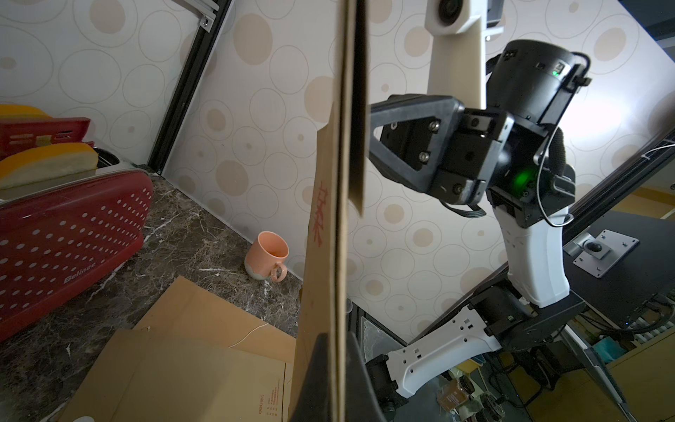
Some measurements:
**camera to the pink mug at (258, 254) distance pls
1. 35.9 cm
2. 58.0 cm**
2. 58.0 cm

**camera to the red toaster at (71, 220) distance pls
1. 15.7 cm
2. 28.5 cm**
2. 28.5 cm

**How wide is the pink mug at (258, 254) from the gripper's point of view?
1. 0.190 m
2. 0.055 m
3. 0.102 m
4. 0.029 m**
3. 0.102 m

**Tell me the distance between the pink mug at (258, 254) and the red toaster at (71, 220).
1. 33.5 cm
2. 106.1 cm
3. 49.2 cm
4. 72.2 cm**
1. 33.5 cm

